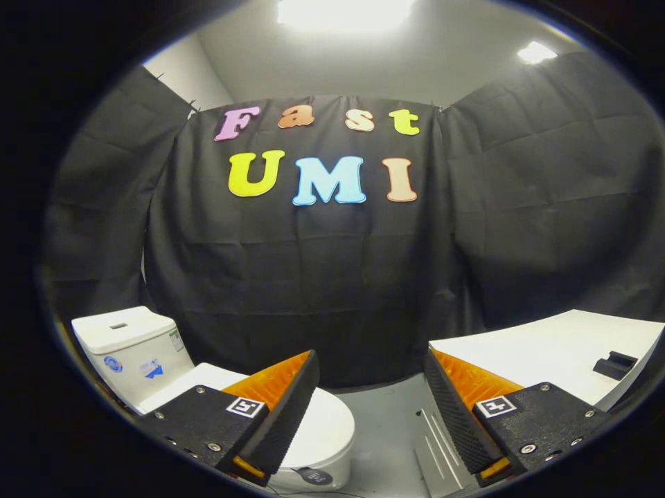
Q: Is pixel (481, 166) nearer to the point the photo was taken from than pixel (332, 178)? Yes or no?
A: Yes
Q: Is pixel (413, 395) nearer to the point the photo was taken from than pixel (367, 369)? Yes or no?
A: Yes
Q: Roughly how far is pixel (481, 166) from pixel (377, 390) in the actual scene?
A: Around 143.7 centimeters
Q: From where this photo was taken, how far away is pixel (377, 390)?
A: Around 96.6 centimeters
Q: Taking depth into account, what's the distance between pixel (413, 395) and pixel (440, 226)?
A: Around 101.5 centimeters
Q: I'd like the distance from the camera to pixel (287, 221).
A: Around 109.4 centimeters
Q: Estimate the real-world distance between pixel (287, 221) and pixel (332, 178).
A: Around 34.5 centimeters
